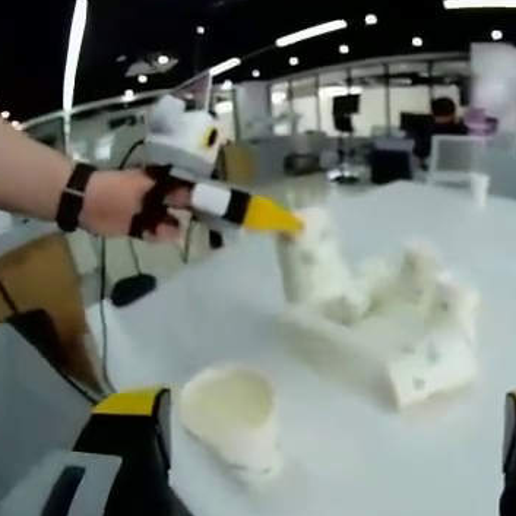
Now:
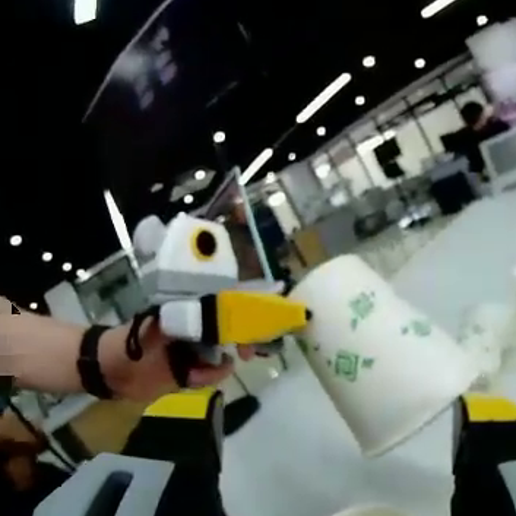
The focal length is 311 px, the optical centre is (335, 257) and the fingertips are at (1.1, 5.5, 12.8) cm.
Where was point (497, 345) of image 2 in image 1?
[370, 290]
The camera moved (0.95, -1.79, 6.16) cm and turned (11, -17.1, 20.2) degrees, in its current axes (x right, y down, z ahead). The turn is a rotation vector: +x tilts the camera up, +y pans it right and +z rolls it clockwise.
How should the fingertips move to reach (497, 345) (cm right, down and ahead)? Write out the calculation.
In image 1: (370, 290)
Lens distortion: too large to triangulate
Estimated depth ≈ 27.5 cm
Right of the camera ≈ 16.4 cm
Down from the camera ≈ 8.9 cm
From the fingertips = (right, down, depth) - fingertips = (16.4, 8.9, 27.5) - (1.1, 5.5, 12.8) = (15.3, 3.4, 14.7) cm
If I closed now, would that point be between the fingertips? no
